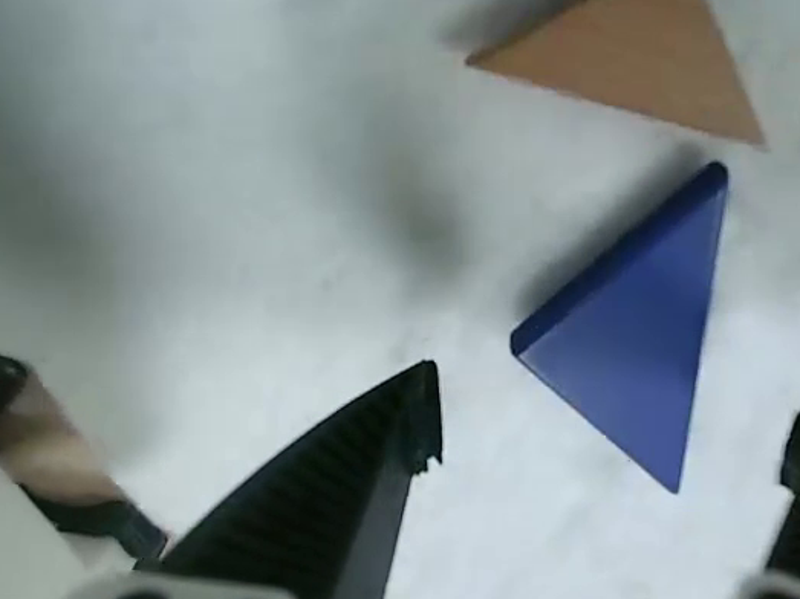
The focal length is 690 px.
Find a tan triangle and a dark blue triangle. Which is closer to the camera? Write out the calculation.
Tan triangle: at (640, 48), depth ≈ 10.5 cm
Dark blue triangle: at (617, 338), depth ≈ 13.0 cm
Compare the depths: 10.5 < 13.0
Answer: tan triangle
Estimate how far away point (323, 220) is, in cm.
12.8
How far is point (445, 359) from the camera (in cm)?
14.0
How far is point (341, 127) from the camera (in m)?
0.120
